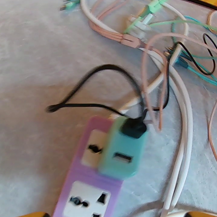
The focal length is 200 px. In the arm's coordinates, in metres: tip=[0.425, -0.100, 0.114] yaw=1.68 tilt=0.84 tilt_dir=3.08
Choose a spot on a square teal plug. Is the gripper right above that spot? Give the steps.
Square teal plug: pixel (123, 151)
Where the gripper would land: (84, 203)
Offset right in the picture ≈ 0.020 m
Offset up in the picture ≈ 0.037 m
Picture right, in the arm's axes = (cos(yaw), sin(yaw)) = (cos(1.68), sin(1.68)) = (-0.109, 0.994)
Picture up, in the arm's axes = (-sin(yaw), cos(yaw)) = (-0.994, -0.109)
Move = offset right · picture right + offset up · picture up = 0.020 · (-0.109, 0.994) + 0.037 · (-0.994, -0.109) = (-0.039, 0.016) m
New position = tip + move = (0.425, -0.100) + (-0.039, 0.016) = (0.386, -0.084) m
Length of the move = √((-0.039)² + 0.016²) = 0.042 m
Lined up (within 0.02 m)? 0.042 ≥ 0.02, so no
